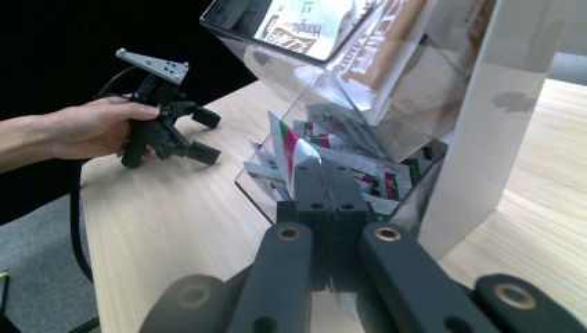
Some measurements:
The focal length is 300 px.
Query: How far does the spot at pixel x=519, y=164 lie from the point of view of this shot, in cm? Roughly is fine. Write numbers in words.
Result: thirty-one centimetres
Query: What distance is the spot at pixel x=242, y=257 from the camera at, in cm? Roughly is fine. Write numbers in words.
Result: twenty-nine centimetres
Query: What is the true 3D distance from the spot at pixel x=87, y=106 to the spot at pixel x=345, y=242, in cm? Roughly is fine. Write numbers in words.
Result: thirty-nine centimetres
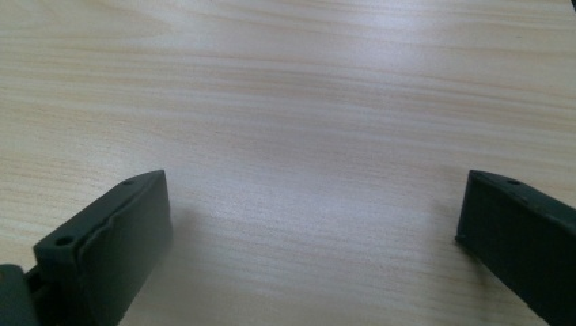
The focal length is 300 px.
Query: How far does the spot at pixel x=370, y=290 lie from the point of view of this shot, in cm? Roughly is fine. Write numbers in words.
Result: nine centimetres
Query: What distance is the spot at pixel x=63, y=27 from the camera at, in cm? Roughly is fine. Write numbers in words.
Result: fourteen centimetres
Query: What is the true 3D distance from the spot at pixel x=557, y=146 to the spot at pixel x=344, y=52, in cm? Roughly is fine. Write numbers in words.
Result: nine centimetres
